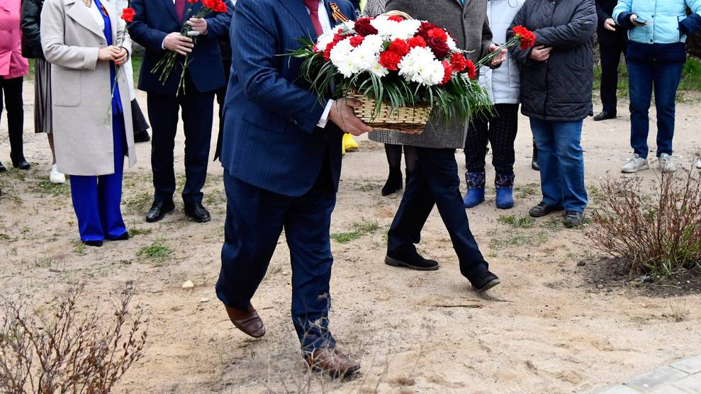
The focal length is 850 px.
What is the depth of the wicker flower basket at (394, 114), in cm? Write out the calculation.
Endpoints: (349, 102), (429, 117)
Real size ~ 36.2 cm
Size in the image = sqrt((429 - 349)**2 + (117 - 102)**2) = 81 px
Distance from the camera = focal length * real size / size in the image = 850 * 36.2 / 81 = 379.9 cm
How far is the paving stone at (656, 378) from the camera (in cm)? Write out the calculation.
Endpoints: (625, 384), (687, 375)
Real size ~ 27.3 cm
Size in the image = sqrt((687 - 625)**2 + (384 - 375)**2) = 63 px
Distance from the camera = focal length * real size / size in the image = 850 * 27.3 / 63 = 368.3 cm
